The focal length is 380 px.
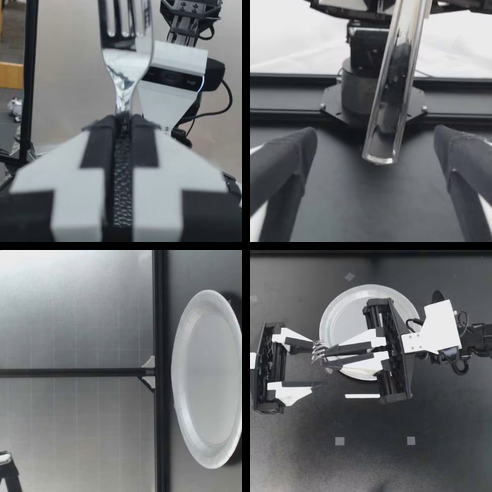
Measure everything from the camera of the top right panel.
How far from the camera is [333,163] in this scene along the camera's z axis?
594 mm

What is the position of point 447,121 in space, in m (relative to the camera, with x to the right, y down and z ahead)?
(0.140, 0.000, 0.696)

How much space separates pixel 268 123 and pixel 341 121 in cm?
13.4

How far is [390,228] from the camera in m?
0.48

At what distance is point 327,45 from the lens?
1.07m

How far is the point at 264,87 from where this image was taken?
824mm

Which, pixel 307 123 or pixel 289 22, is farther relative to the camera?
pixel 289 22

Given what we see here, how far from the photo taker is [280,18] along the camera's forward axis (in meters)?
1.00

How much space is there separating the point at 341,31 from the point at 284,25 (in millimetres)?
156

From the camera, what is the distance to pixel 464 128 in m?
0.69

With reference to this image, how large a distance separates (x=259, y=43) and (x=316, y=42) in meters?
0.15

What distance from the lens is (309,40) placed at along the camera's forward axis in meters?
1.05

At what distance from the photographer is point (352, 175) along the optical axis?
57.1cm

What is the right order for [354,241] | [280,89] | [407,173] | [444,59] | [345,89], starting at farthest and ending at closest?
[444,59]
[280,89]
[345,89]
[407,173]
[354,241]

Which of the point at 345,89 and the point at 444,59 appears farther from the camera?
the point at 444,59

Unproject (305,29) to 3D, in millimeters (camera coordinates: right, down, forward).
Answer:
(-176, -248, 1035)

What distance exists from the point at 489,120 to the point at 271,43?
0.62 m

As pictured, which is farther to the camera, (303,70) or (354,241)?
(303,70)

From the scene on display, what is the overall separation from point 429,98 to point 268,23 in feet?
1.62

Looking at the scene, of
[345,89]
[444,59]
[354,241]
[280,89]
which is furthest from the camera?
[444,59]

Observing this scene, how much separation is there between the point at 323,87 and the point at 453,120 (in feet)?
0.96

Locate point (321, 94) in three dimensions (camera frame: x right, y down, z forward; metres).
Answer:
(-0.103, -0.055, 0.797)

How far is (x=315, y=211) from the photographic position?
1.653 ft
